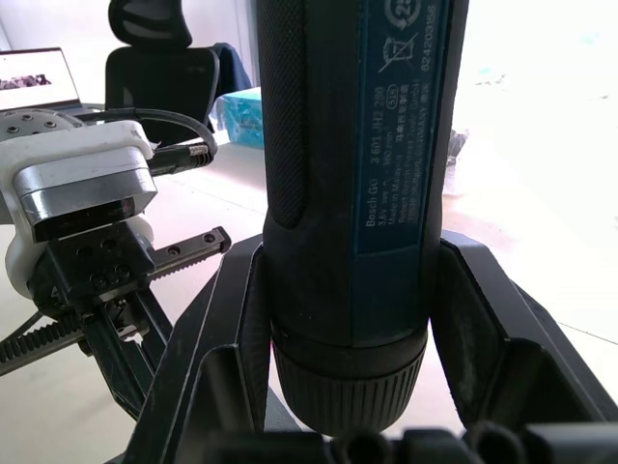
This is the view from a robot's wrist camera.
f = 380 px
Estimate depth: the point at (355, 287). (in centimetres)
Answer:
7.1
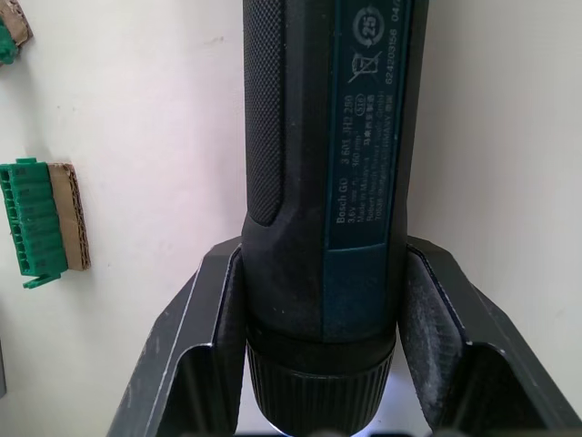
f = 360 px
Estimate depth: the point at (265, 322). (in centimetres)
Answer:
7.8
